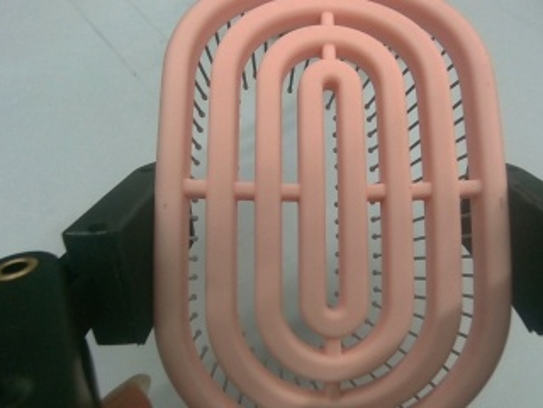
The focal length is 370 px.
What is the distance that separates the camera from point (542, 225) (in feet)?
0.21

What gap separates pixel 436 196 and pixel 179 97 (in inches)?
2.17

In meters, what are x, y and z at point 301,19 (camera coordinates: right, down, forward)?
(0.007, -0.042, 0.083)

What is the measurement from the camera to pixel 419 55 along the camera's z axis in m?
0.08

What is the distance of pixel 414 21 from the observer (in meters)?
0.08

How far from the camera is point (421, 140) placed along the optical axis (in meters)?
0.07

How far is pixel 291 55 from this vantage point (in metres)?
0.08

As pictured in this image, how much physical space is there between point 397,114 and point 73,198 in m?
0.16

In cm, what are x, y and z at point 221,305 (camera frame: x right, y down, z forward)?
(-1.0, 2.0, 7.3)

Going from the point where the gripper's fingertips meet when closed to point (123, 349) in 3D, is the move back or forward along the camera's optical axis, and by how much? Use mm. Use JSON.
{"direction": "forward", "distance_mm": 38}

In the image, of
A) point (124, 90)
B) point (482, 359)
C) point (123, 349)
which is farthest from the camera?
point (124, 90)

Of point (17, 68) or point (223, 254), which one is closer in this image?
point (223, 254)

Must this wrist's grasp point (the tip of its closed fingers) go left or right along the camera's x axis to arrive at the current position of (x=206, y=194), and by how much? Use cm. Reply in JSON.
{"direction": "left", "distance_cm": 2.8}

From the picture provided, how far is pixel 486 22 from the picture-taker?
0.822ft

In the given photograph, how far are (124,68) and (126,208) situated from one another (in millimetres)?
183

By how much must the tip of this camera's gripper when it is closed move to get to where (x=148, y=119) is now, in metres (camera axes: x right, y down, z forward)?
(-0.081, -0.041, 0.099)

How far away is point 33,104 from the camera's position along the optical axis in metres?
0.21

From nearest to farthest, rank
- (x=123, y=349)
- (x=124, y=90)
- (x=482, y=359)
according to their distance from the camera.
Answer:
(x=482, y=359) → (x=123, y=349) → (x=124, y=90)

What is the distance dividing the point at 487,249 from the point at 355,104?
0.04 metres

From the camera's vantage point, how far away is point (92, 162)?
0.628 feet

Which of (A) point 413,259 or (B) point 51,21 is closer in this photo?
(A) point 413,259

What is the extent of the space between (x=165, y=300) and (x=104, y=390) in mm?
90

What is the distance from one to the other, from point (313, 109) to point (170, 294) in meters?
0.05

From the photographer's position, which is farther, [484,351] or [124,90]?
[124,90]

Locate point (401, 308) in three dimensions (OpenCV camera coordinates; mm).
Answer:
(26, 21, 70)

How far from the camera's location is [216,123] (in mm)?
74

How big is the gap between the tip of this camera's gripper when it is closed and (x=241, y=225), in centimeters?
7.3
